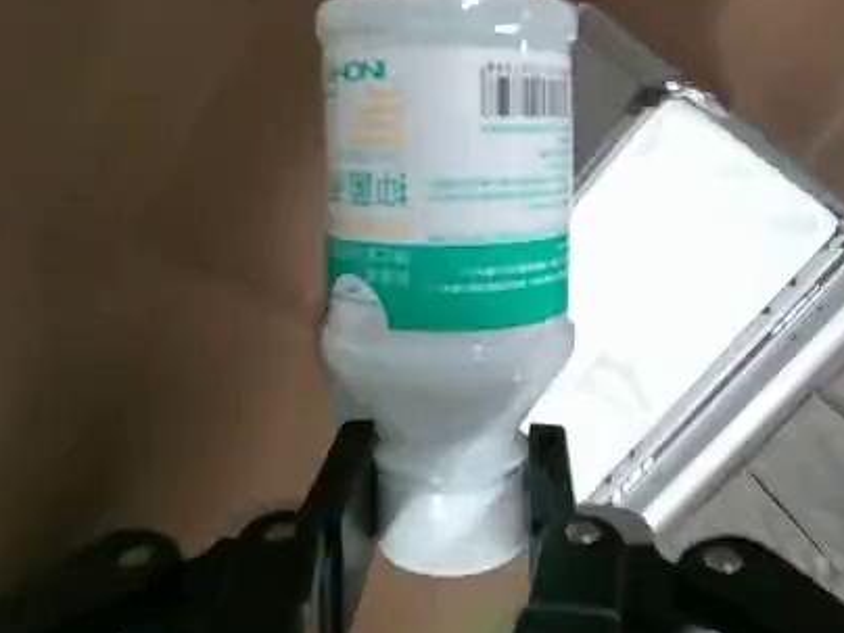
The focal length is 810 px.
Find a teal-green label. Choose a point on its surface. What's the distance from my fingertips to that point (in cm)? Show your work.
Where the fingertips would meet: at (455, 464), depth ≈ 15.6 cm
Teal-green label: at (491, 285), depth ≈ 12.9 cm
Ahead = object depth − fingertip depth = 12.9 − 15.6 = -2.7 cm
Right of the fingertips ≈ 0.7 cm
Down from the fingertips ≈ -3.7 cm
Distance = √(ahead² + right² + down²) = √((-2.7)² + 0.7² + (-3.7)²) = 4.6 cm
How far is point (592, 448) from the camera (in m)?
0.459
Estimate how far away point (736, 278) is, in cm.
41.5
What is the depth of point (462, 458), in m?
0.138
